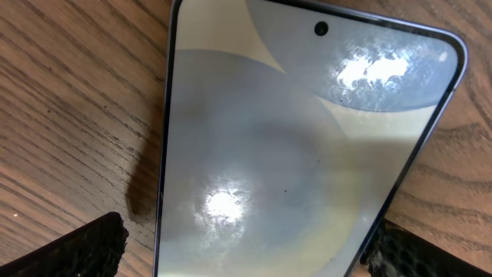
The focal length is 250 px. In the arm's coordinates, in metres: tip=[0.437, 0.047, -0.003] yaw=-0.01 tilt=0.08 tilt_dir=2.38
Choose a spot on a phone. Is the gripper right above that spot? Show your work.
Phone: pixel (311, 85)
Where the gripper would land: (244, 227)
Offset right in the image ~ 0.019 m
Offset up in the image ~ 0.054 m
Image right, in the arm's axes = (cos(yaw), sin(yaw)) = (cos(-0.01), sin(-0.01)) = (1.000, -0.010)
Image up, in the arm's axes = (-sin(yaw), cos(yaw)) = (0.010, 1.000)
Move = offset right * image right + offset up * image up = 0.019 * (1.000, -0.010) + 0.054 * (0.010, 1.000) = (0.020, 0.054) m
Target = tip + move = (0.437, 0.047) + (0.020, 0.054) = (0.457, 0.101) m
Length of the move = sqrt(0.020**2 + 0.054**2) = 0.058 m
Lined up (within 0.02 m)? 0.058 >= 0.02, so no
